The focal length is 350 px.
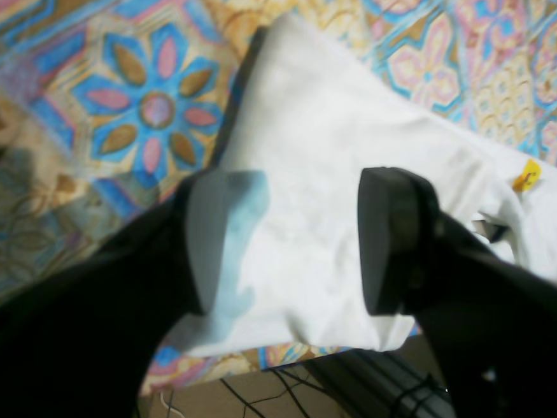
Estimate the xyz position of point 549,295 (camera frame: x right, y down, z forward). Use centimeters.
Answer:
(4.8, 1.5, 5.8)

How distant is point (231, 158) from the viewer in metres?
0.19

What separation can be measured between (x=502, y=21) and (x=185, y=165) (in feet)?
0.97

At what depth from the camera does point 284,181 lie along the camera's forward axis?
0.684 ft

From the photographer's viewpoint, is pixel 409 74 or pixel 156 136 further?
pixel 409 74

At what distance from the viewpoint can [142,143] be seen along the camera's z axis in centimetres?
17.0

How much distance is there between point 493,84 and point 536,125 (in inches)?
3.96

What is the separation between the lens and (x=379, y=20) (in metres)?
0.22

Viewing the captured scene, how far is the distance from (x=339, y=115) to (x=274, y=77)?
1.85 inches

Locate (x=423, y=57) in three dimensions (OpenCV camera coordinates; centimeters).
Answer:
(10.6, -11.1, 24.7)

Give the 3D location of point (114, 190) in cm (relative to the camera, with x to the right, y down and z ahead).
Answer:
(-7.7, -0.9, 16.9)

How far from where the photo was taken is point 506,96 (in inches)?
12.20

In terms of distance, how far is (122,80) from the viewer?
0.525ft

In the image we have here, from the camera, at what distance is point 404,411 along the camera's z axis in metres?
0.29

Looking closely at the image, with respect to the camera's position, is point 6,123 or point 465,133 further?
point 465,133

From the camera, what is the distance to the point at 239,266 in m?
0.21

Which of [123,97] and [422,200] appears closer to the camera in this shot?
[422,200]

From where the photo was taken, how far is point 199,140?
7.23 inches

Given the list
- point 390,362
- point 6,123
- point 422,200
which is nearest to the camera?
point 422,200

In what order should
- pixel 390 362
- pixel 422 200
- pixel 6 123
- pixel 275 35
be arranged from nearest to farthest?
1. pixel 422 200
2. pixel 6 123
3. pixel 275 35
4. pixel 390 362

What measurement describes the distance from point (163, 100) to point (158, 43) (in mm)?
25

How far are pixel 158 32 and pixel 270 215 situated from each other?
0.359 ft

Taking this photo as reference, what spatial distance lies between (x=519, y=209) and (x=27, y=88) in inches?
14.83
